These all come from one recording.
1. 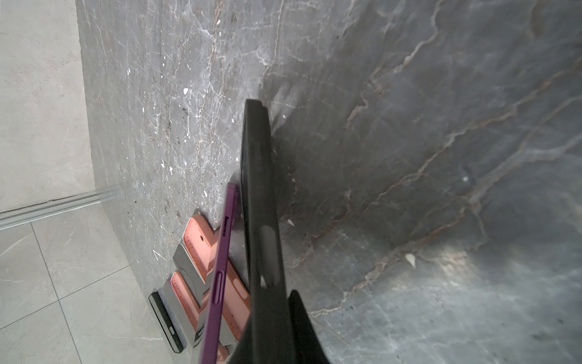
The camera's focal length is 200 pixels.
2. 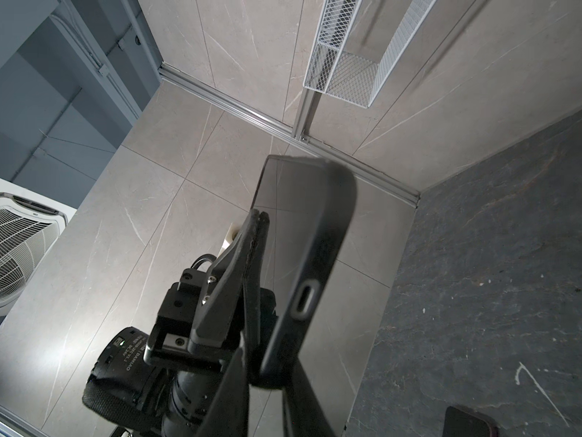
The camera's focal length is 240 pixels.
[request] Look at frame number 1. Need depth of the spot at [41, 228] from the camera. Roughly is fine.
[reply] 68 cm
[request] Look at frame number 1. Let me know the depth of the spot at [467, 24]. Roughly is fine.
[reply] 8 cm
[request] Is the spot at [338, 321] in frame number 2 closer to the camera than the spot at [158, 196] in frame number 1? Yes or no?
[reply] no
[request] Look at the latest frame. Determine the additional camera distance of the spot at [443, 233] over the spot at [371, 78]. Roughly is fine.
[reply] 11 cm
